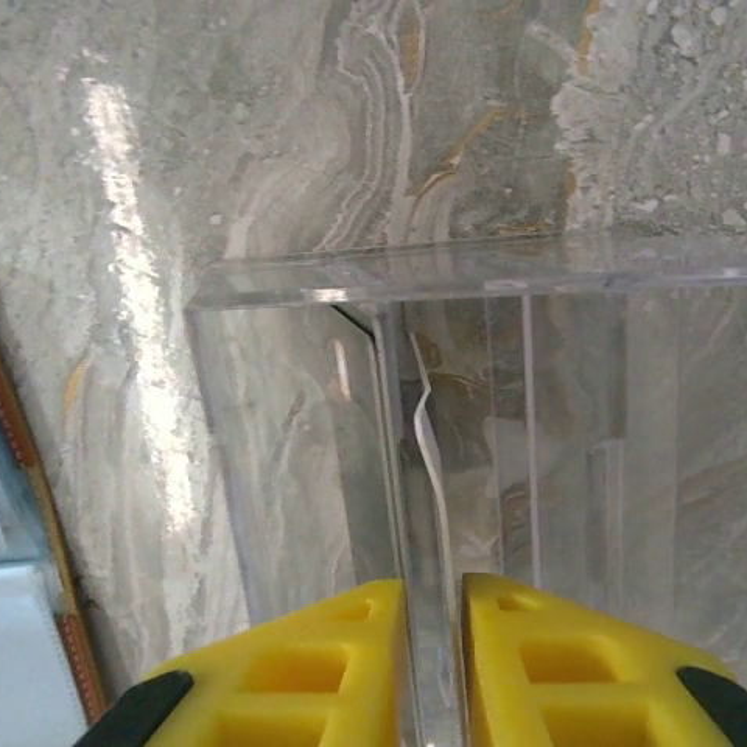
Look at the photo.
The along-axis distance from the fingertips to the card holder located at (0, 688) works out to 2 inches.
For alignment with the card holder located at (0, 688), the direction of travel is left.
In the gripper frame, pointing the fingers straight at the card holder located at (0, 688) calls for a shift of 5 inches to the left and 3 inches down.
